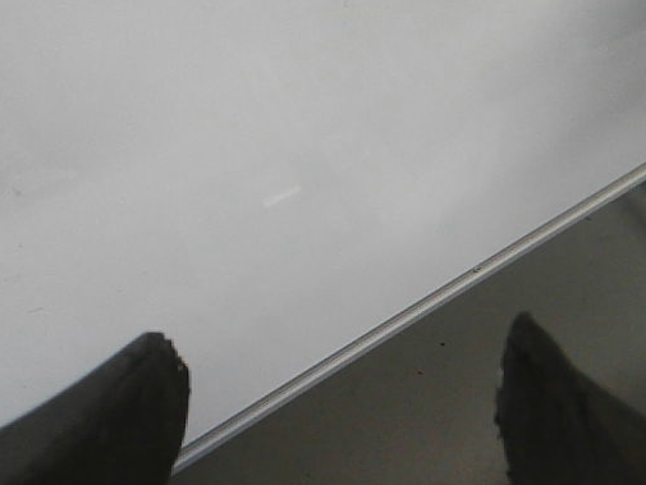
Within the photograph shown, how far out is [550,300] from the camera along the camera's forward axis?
1159 mm

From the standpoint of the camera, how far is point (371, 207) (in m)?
0.41

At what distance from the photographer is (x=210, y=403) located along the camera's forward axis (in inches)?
17.09

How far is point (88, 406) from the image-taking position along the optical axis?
89 millimetres

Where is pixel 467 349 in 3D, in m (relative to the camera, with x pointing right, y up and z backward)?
(0.263, -0.195, -1.135)

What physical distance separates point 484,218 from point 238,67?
0.22 metres

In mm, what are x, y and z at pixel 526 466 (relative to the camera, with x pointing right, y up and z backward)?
(34, -37, -103)

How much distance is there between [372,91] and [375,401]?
0.83 meters

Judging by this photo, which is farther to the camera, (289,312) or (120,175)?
(289,312)

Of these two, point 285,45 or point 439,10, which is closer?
point 285,45

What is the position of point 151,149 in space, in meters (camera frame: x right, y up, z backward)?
(-0.089, 0.048, -0.328)

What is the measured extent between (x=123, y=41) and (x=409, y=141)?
0.18 metres

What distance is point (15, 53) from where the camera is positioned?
280mm

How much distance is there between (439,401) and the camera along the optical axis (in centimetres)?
110.6

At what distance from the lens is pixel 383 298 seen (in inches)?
18.04

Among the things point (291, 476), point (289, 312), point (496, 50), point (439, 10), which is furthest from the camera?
point (291, 476)

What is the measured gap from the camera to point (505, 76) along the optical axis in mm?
403

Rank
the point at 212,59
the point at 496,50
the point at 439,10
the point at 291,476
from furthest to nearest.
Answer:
the point at 291,476
the point at 496,50
the point at 439,10
the point at 212,59

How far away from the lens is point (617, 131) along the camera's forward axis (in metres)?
0.48

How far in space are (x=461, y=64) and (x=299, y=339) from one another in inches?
8.36

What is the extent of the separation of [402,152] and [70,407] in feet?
1.09

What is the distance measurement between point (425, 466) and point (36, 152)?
924 mm
